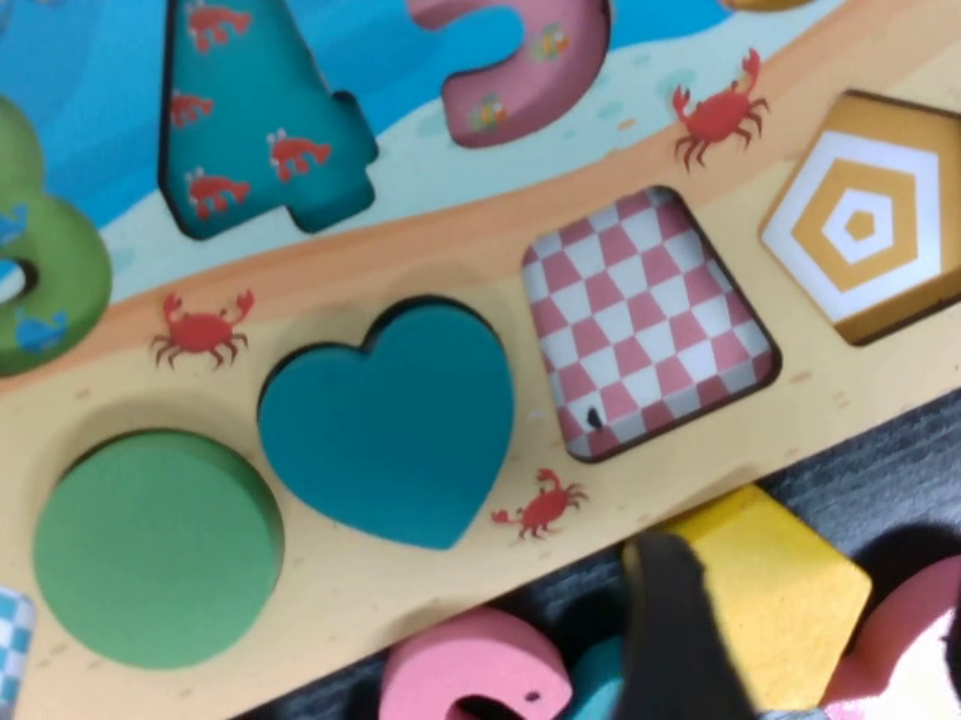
Q: distance between the green disc @ x=158, y=548 and the teal heart @ x=394, y=422? Round it. Tell me briefly.

Just about 4cm.

How wide does the green disc measure? Round it. Tell me briefly.

roughly 3cm

Looking at this photo, what's the depth of the green disc? Round it. Tell me briefly.

13cm from the camera.

